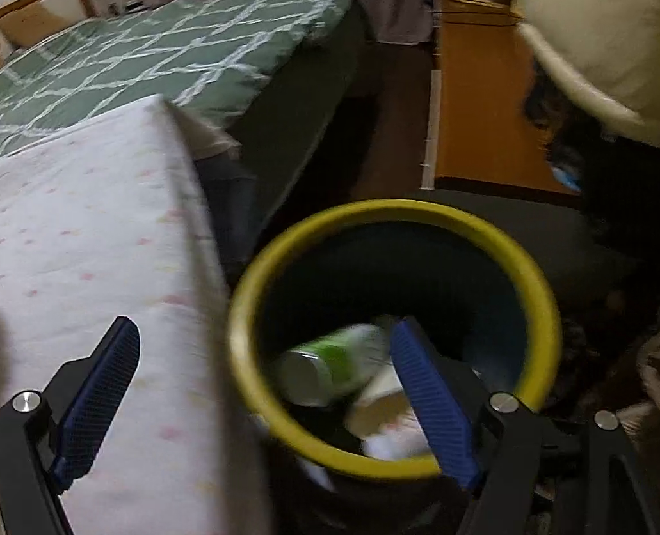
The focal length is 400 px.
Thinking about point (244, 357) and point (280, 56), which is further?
point (280, 56)

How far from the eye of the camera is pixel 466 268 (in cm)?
34.8

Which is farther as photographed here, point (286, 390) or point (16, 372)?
point (286, 390)

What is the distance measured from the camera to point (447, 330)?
403 millimetres

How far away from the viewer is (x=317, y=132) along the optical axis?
1.315 metres

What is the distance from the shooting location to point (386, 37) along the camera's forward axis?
2468mm

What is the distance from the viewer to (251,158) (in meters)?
0.926

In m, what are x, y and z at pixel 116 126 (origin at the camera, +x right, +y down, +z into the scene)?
(-0.234, -0.155, 0.370)

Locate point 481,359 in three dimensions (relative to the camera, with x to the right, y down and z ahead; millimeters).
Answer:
(151, 92, 361)

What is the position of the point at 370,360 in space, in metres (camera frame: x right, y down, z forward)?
(0.039, 0.085, 0.353)

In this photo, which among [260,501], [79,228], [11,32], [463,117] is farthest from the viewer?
[11,32]

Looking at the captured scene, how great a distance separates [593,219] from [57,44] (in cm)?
261.0

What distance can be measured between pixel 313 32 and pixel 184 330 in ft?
4.176

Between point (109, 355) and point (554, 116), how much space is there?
2.210 ft

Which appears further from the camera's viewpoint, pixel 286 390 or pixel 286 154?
pixel 286 154

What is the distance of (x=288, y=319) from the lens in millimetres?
337

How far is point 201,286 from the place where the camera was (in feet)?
0.848

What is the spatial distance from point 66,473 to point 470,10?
5.516ft

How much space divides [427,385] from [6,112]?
1761 mm

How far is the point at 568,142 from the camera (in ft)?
1.694

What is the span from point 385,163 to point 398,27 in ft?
4.805

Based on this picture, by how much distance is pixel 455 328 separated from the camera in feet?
1.296

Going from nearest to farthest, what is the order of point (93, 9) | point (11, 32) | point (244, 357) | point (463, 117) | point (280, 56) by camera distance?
point (244, 357), point (463, 117), point (280, 56), point (11, 32), point (93, 9)
